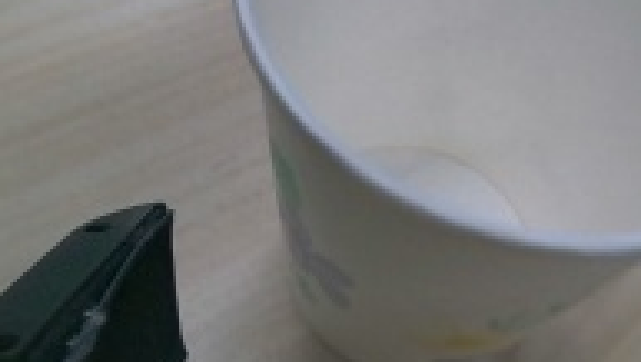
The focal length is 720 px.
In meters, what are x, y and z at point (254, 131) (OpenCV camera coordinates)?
(-0.015, -0.011, 0.169)

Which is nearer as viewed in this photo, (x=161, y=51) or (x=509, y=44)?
(x=509, y=44)

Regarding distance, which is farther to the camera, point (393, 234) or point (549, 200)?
point (549, 200)

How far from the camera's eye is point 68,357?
0.071m

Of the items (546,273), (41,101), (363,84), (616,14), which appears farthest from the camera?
(41,101)

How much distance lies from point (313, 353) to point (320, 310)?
2.0 cm

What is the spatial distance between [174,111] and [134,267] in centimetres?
9.1

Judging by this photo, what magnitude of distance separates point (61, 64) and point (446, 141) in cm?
9.1

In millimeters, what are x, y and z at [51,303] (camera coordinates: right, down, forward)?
(-26, 12, 73)

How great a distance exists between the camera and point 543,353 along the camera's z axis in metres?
0.147

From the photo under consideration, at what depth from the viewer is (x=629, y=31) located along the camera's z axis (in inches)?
4.54

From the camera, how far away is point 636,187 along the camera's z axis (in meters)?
0.117

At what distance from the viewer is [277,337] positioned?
0.144 meters

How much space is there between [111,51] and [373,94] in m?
0.070

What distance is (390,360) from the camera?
0.128m

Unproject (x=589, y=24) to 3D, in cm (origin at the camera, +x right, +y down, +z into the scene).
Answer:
(4.6, -2.7, 12.1)

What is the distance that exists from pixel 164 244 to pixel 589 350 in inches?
3.90

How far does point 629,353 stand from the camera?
149 millimetres

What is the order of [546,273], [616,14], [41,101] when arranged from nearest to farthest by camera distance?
[546,273] → [616,14] → [41,101]

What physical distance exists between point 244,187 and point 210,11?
53mm

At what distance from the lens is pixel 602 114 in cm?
12.5

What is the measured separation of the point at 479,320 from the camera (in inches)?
3.82

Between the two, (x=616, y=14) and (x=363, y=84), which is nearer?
(x=616, y=14)
